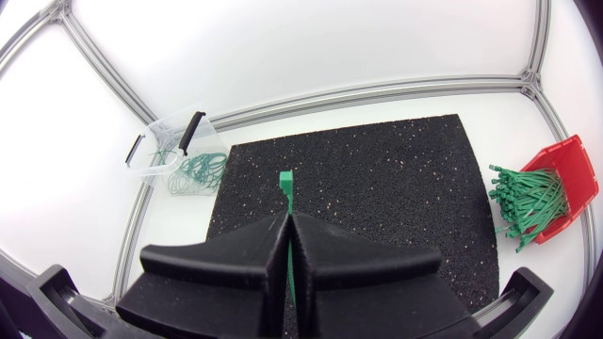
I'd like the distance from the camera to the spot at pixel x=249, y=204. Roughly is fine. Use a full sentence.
The picture puts the spot at pixel x=249, y=204 at a depth of 18 inches.

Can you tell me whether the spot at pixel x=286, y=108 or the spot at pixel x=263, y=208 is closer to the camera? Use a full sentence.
Looking at the spot at pixel x=286, y=108 and the spot at pixel x=263, y=208, the camera sits closer to the spot at pixel x=263, y=208.

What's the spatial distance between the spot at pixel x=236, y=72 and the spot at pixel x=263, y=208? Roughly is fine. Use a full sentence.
The distance of the spot at pixel x=236, y=72 from the spot at pixel x=263, y=208 is about 15 inches.

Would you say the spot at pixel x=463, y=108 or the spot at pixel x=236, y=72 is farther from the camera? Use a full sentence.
Of the spot at pixel x=463, y=108 and the spot at pixel x=236, y=72, the one with the larger depth is the spot at pixel x=236, y=72.

